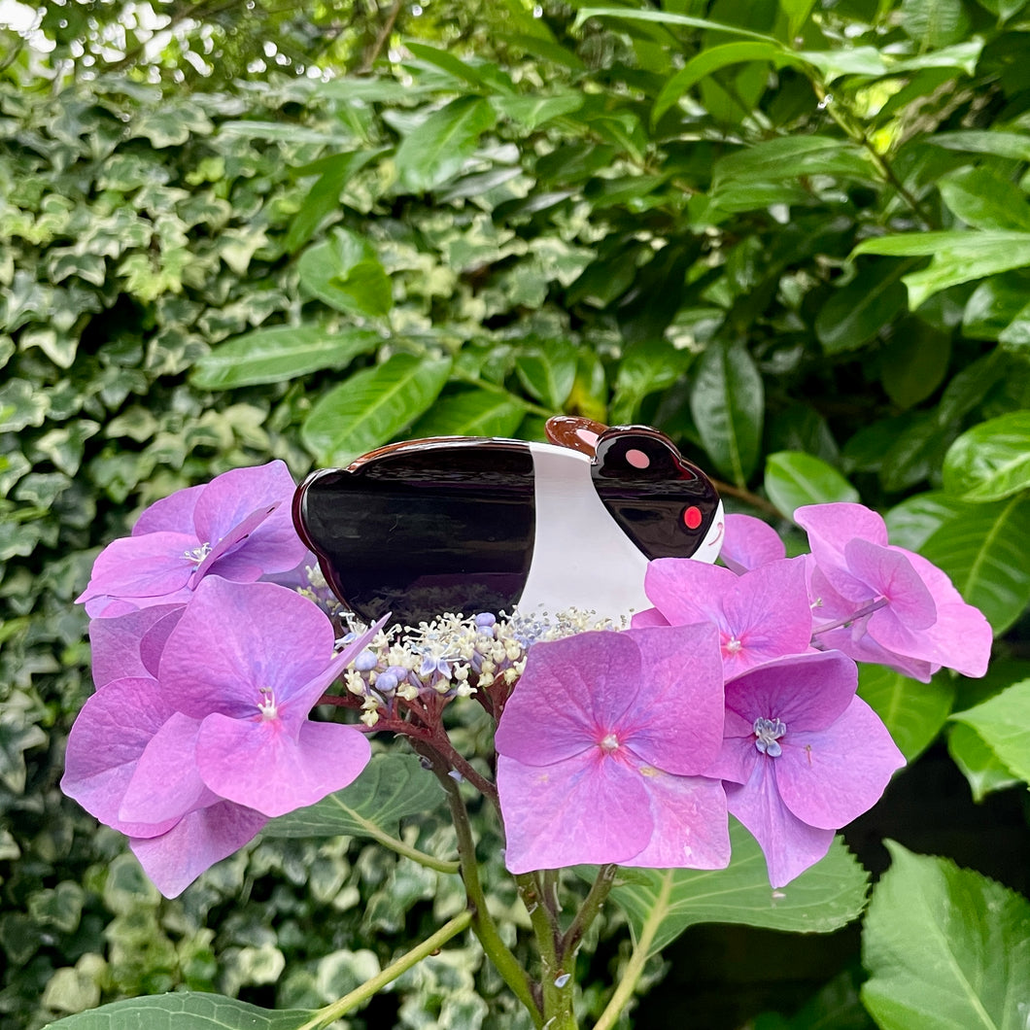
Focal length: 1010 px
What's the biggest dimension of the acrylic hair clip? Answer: 0.089 m
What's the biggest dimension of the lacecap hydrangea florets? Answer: 0.167 m
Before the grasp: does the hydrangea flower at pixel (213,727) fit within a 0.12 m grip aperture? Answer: yes
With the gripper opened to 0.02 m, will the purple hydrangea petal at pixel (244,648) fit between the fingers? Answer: no
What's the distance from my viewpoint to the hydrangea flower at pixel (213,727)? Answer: 0.176 m
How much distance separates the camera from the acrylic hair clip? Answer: 0.216 m
